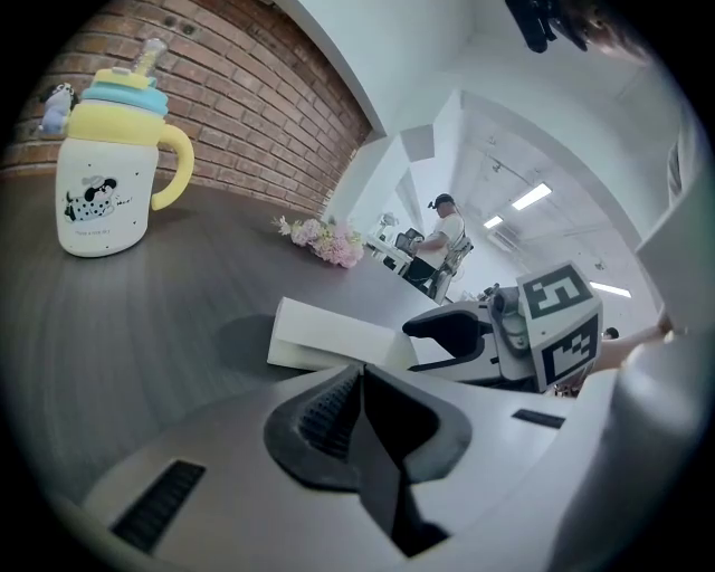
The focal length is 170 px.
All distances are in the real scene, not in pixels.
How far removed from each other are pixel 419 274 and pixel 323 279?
1680 mm

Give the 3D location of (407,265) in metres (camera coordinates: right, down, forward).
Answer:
(0.529, -0.213, 1.776)

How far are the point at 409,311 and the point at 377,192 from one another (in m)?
1.010

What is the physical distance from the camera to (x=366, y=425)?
0.122 metres

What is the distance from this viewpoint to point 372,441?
10.3 centimetres

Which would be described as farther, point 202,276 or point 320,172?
point 320,172

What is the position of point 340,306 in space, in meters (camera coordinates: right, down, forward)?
(-0.027, 0.033, 0.252)

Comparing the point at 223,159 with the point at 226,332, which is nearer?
the point at 226,332

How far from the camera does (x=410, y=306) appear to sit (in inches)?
17.19

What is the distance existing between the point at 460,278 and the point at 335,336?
4.927m

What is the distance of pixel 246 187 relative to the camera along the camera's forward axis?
1.929ft

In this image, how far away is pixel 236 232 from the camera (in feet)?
0.845

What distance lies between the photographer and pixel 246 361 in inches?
4.29

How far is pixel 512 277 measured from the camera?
359.1 cm

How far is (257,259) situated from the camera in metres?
0.230

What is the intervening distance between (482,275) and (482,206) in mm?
1845

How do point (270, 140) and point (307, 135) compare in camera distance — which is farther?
point (307, 135)
